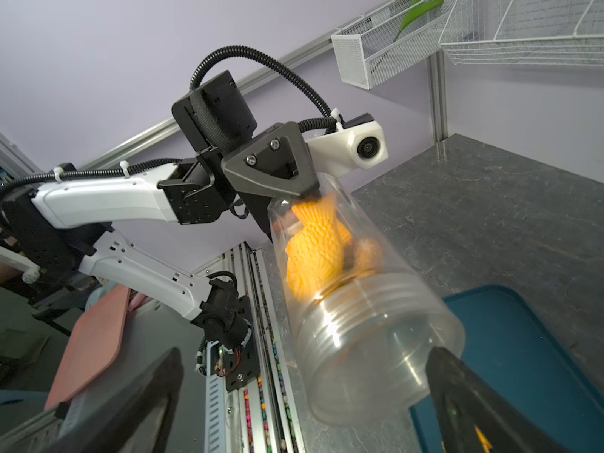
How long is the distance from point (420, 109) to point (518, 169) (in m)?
0.30

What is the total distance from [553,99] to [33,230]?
0.89 m

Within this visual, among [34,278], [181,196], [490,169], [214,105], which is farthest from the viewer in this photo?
[490,169]

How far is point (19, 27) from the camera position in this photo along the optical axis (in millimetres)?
454

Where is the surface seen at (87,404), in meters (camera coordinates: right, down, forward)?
(-0.513, 0.397, 0.621)

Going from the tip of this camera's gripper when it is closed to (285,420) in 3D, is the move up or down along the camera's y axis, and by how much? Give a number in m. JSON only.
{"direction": "down", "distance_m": 0.259}

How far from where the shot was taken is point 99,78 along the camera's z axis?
52.1 cm

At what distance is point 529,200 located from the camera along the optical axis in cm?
52.7

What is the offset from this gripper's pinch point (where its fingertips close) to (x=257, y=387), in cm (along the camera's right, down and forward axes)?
(-8.6, 23.5, 39.2)

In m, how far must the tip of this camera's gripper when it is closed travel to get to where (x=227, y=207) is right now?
0.22

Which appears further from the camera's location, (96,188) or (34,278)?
(34,278)

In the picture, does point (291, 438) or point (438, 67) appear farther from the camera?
point (438, 67)

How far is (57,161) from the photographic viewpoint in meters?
0.58

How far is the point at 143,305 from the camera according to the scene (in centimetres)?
81.9

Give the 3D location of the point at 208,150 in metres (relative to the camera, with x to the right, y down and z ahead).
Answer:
(-0.089, -0.068, 0.242)

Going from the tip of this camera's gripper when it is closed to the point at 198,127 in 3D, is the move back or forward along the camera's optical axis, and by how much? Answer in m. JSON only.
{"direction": "forward", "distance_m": 0.137}

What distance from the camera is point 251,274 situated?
733 millimetres

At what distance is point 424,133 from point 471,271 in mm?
480

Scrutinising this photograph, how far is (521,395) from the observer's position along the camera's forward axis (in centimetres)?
33.6

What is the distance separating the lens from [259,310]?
2.049ft

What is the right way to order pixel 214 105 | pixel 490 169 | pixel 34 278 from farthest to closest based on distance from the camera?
pixel 490 169
pixel 34 278
pixel 214 105

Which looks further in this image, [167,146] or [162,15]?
[167,146]

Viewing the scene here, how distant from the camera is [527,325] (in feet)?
1.26

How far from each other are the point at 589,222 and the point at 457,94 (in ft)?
1.42

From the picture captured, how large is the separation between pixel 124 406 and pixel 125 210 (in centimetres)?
30.1

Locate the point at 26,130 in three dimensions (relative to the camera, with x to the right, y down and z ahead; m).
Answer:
(-0.575, -0.186, 0.529)

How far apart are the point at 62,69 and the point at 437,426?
2.829ft
